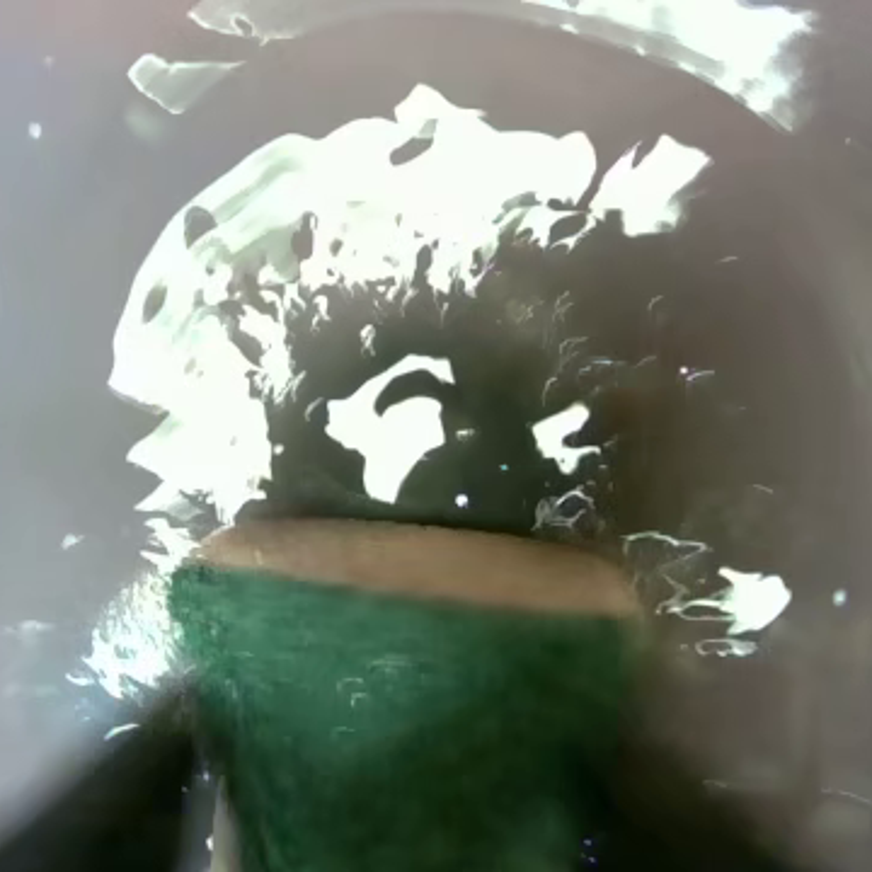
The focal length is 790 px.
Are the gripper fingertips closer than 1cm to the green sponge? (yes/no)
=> No.
